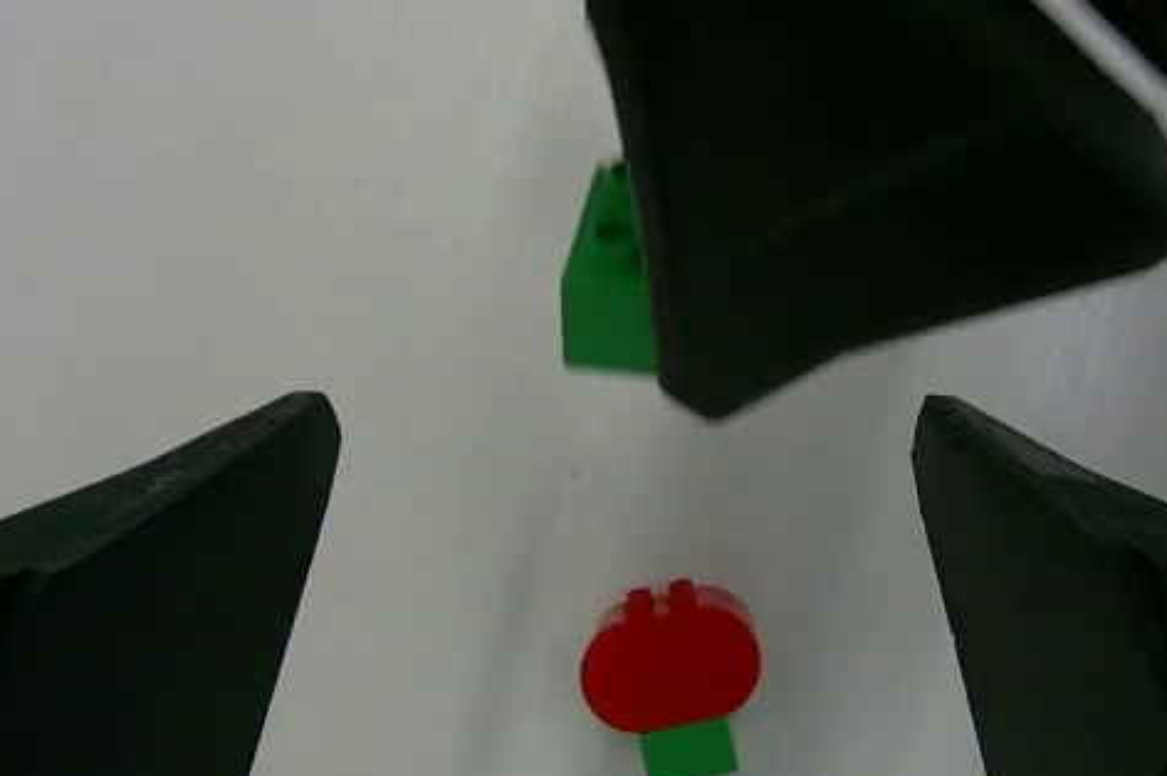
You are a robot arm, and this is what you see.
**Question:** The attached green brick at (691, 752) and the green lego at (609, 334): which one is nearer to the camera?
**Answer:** the green lego

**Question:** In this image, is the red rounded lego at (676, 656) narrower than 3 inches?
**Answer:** yes

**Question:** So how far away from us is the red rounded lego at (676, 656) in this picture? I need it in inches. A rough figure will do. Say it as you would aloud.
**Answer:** thirteen inches

